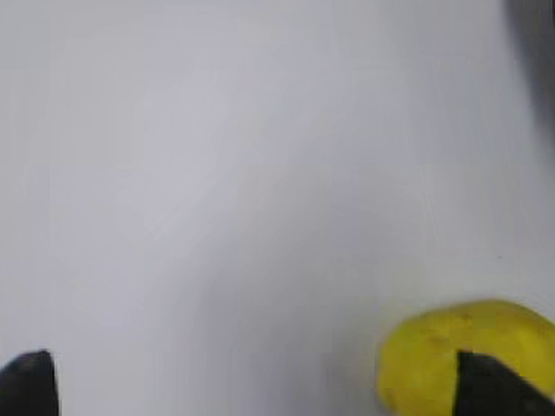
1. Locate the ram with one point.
This photo doesn't show any ram.
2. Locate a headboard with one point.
This photo doesn't show any headboard.
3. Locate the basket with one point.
I can't tell, because I don't see any basket.
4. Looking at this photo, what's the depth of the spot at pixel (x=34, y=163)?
Roughly 14.4 inches.
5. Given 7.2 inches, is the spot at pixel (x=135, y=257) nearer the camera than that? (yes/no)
No.
